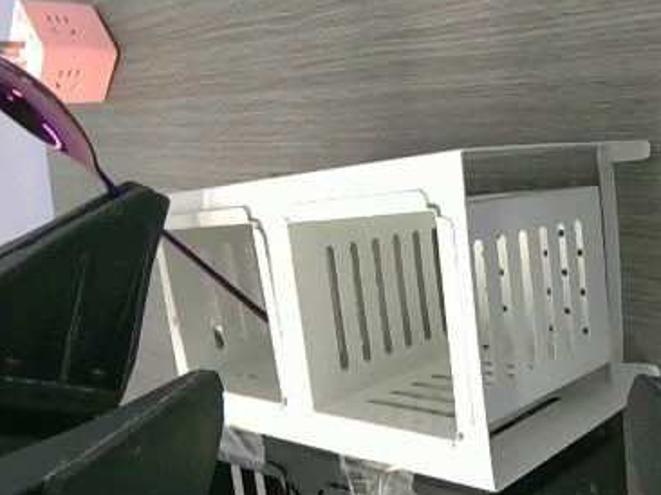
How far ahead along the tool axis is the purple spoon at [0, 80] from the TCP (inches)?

5.0

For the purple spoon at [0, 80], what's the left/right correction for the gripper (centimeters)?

left 14.5

